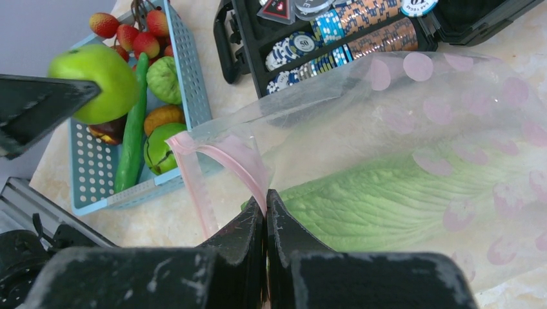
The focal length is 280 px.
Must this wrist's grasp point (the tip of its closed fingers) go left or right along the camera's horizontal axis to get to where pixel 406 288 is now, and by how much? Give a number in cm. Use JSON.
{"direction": "right", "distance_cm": 1.9}

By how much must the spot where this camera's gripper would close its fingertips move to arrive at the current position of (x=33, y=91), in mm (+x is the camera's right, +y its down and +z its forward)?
(-194, -74, 78)

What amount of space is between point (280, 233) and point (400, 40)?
29.0 cm

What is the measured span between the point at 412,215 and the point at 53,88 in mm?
321

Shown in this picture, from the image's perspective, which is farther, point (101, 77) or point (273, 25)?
point (273, 25)

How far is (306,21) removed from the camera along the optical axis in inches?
14.06

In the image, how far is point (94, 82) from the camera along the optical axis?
257 millimetres

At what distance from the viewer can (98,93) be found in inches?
10.23

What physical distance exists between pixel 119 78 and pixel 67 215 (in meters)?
0.362

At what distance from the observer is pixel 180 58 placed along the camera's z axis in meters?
0.400

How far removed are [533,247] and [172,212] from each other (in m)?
0.425

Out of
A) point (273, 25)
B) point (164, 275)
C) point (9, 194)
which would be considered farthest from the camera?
point (9, 194)

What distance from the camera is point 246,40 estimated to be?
1.263 ft

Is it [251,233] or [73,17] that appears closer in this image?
[251,233]

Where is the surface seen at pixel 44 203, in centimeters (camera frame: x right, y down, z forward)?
(-44.0, 9.1, 52.8)

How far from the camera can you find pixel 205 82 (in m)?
0.457

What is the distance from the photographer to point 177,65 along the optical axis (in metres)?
0.373

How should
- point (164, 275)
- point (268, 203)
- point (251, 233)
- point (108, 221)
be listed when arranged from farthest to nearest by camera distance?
point (108, 221) → point (268, 203) → point (251, 233) → point (164, 275)

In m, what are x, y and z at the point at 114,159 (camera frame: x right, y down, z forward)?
(-0.267, 0.006, 0.465)

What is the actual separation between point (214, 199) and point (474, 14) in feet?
1.239

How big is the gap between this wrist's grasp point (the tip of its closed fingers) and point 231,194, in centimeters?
25.8

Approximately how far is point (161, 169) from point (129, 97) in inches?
4.18

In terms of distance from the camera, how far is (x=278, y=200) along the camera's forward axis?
12.5cm

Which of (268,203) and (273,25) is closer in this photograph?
(268,203)

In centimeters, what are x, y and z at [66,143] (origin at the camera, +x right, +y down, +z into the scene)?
(-41.1, -2.5, 54.7)

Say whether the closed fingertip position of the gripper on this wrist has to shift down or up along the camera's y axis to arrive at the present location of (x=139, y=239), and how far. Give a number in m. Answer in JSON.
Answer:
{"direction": "down", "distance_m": 0.110}

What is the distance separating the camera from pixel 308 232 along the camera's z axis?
0.090 m
